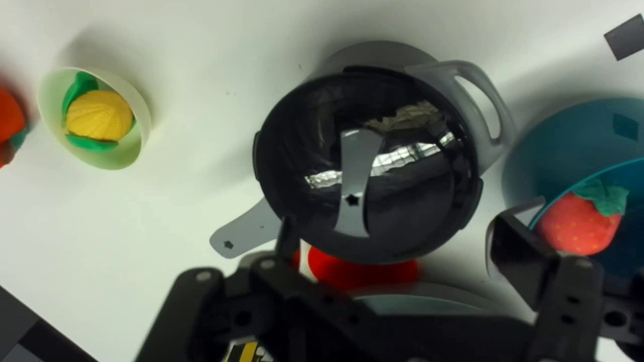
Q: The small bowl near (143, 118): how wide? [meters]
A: It measures about 0.082 meters.
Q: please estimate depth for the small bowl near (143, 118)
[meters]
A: Close to 0.271 meters.
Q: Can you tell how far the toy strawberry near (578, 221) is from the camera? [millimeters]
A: I'd estimate 213 millimeters.
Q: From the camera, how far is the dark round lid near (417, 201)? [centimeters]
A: About 17.9 centimeters.
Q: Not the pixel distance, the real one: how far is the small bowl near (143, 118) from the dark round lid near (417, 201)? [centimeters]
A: Just about 20.8 centimeters.
